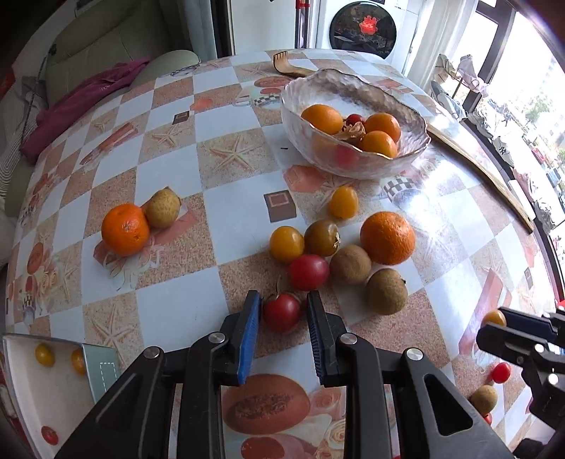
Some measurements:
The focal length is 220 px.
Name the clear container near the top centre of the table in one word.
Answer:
Bowl
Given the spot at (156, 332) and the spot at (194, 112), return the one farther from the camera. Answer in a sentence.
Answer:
The spot at (194, 112) sits farther back.
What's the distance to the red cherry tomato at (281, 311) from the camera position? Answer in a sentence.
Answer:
The depth is 0.110 m.
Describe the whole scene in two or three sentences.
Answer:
A black robotic gripper holds a small red tomato above a table covered with a checkered, starfish-patterned tablecloth. Various small fruits and vegetables are scattered around, with more in a clear bowl and a white container. Part of another black gripper is visible on the right, and a bright window is in the background.
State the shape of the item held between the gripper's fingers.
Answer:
Round, like a small ball
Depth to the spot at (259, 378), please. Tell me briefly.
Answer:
About 0.108 m from the camera.
